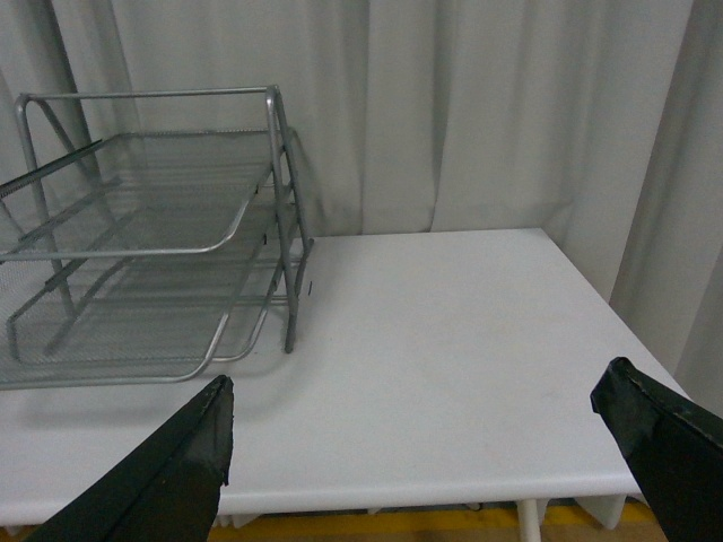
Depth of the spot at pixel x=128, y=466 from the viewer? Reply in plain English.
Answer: Looking through the camera, the spot at pixel x=128, y=466 is about 71 mm away.
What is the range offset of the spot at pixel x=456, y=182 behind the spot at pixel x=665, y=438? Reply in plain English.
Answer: How much farther the spot at pixel x=456, y=182 is than the spot at pixel x=665, y=438 from the camera: 625 mm.
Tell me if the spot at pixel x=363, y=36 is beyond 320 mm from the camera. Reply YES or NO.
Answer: YES
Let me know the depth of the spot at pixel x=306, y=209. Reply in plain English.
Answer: In camera coordinates, the spot at pixel x=306, y=209 has a depth of 724 mm.
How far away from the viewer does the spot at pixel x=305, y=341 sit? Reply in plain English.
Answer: From the viewpoint of this photo, the spot at pixel x=305, y=341 is 522 mm away.
